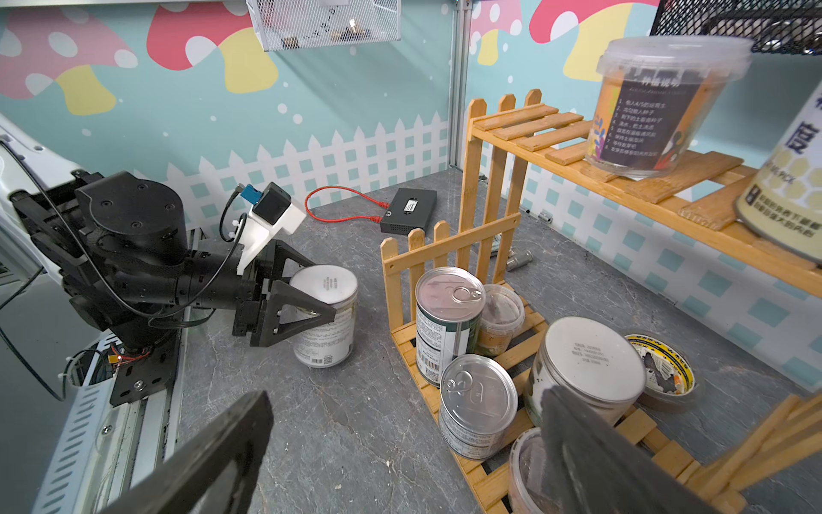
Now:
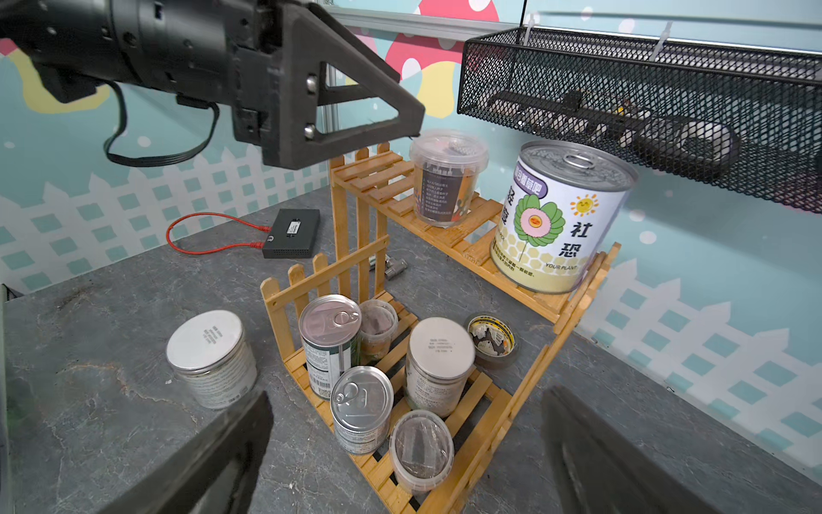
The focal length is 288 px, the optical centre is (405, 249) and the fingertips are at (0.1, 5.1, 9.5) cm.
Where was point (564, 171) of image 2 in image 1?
out of view
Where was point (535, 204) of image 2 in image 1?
out of view
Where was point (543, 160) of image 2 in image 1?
out of view
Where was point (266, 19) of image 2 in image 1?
out of view
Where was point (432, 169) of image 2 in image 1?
[643, 78]
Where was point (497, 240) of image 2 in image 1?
[766, 189]
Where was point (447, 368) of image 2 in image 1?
[600, 386]
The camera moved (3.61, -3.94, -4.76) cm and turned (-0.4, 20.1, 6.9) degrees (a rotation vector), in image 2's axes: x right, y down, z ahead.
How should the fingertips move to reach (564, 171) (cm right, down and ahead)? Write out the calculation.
Match in image 1: out of view, so can't triangulate
Depth ≈ 18.7 cm
Right of the camera ≈ 10.4 cm
Down from the camera ≈ -4.7 cm
Offset = (right, down, depth) - fingertips = (10.4, -4.7, 18.7) - (0.1, 5.1, 9.5) = (10.3, -9.8, 9.2) cm
Between the fingers? no
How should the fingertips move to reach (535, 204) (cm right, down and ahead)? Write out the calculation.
Match in image 1: out of view, so can't triangulate
Depth ≈ 19.1 cm
Right of the camera ≈ 8.7 cm
Down from the camera ≈ -2.7 cm
Offset = (right, down, depth) - fingertips = (8.7, -2.7, 19.1) - (0.1, 5.1, 9.5) = (8.6, -7.8, 9.6) cm
Between the fingers? no
